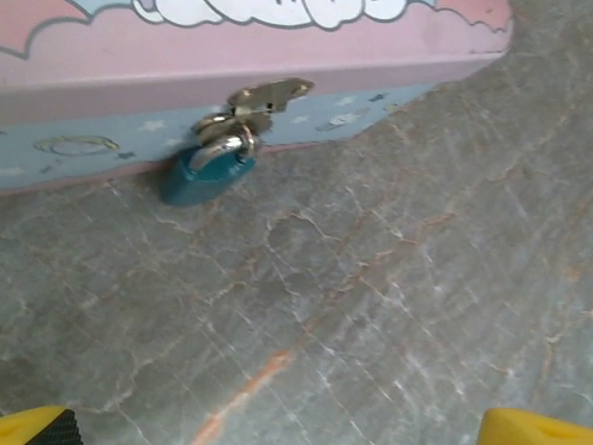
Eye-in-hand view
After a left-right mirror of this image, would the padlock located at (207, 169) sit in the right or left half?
right
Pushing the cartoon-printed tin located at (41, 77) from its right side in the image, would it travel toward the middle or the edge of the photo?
the edge
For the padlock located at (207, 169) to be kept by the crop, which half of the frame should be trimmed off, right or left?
right
